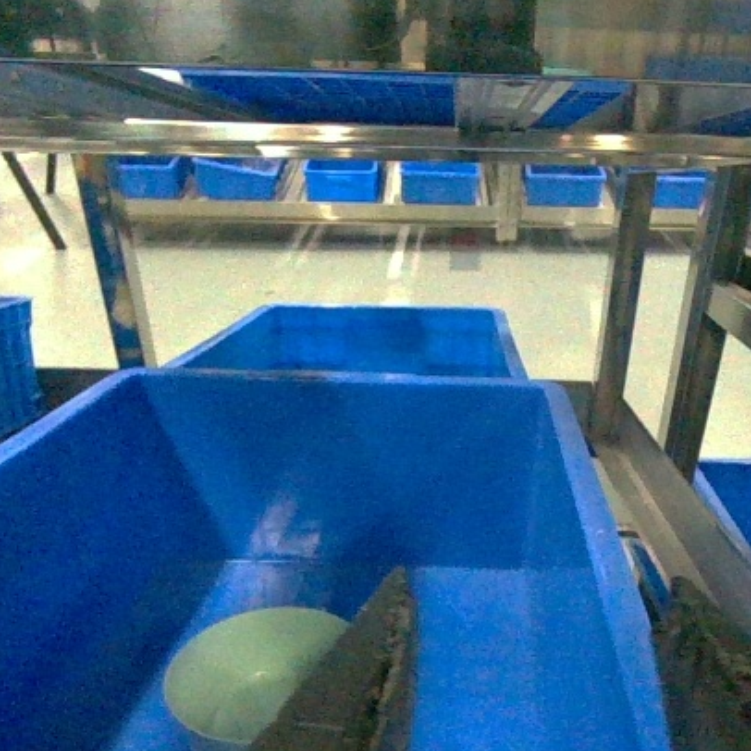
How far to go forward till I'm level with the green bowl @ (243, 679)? roughly 10.1 inches
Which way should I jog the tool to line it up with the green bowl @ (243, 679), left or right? left
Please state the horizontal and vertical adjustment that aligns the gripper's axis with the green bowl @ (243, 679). 6.4 inches left, 12.5 inches down
